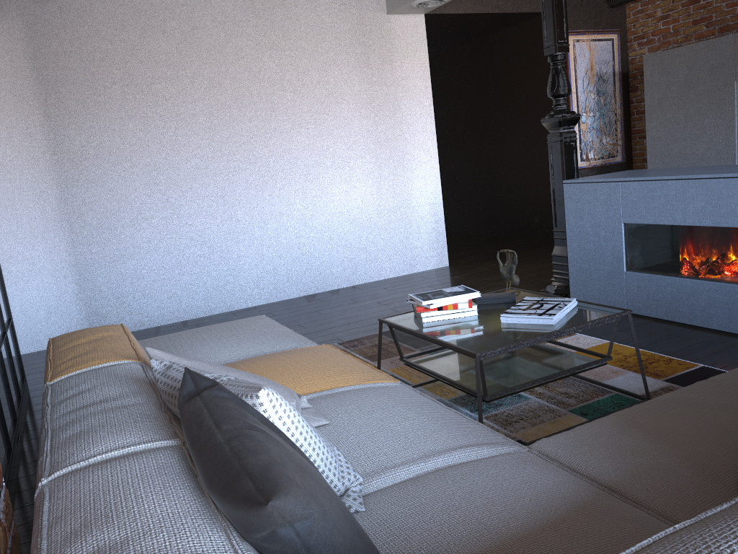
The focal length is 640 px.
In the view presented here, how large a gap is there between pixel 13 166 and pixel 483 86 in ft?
17.5

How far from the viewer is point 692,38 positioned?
6.46 meters

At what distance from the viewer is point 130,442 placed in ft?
3.98

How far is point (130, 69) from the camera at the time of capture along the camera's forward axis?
497cm

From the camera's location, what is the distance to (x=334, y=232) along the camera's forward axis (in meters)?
5.87

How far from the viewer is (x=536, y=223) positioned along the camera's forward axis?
7420mm

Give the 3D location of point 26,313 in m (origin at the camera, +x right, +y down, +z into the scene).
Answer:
(-2.59, 0.24, 4.84)

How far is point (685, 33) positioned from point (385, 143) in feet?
11.0

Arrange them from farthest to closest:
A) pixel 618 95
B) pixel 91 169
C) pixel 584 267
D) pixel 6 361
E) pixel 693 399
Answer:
pixel 618 95
pixel 91 169
pixel 584 267
pixel 6 361
pixel 693 399

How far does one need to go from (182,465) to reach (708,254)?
3.16m

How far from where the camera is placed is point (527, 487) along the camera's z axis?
1.34 m

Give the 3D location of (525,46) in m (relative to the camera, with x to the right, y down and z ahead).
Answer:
(1.73, -2.58, 7.04)

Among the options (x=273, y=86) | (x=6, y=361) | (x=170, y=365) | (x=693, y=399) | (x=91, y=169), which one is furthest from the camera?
(x=273, y=86)

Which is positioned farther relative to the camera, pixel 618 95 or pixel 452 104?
pixel 452 104

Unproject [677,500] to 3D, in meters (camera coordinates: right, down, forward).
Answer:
(0.62, 0.44, 1.28)

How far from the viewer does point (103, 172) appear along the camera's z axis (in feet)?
16.3

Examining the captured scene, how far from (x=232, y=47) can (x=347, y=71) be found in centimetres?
104

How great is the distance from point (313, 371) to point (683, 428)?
1.20 m

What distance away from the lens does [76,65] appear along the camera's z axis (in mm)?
4800

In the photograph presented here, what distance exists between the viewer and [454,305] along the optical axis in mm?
2724

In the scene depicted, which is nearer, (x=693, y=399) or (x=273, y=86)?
(x=693, y=399)

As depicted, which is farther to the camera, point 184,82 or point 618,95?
point 618,95

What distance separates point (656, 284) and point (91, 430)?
3310 mm
